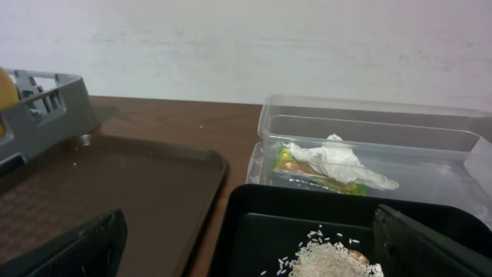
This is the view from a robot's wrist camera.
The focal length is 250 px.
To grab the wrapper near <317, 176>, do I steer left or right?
Right.

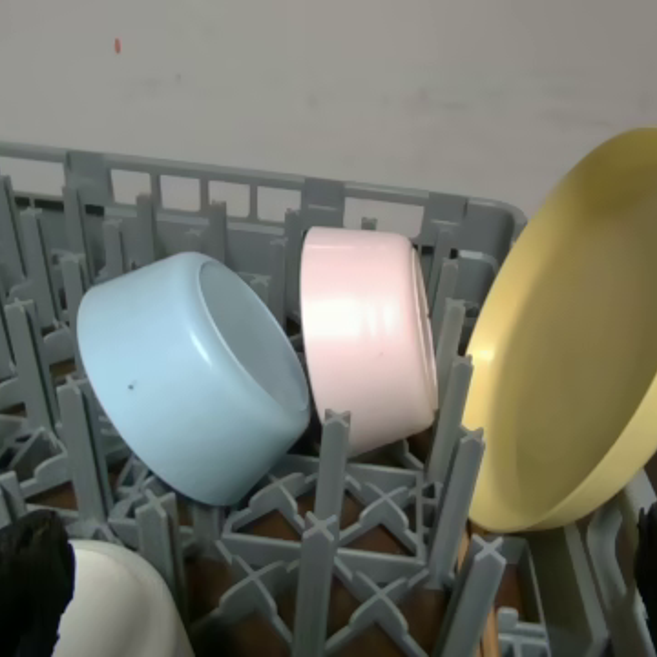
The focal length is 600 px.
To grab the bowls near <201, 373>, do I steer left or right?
Left.

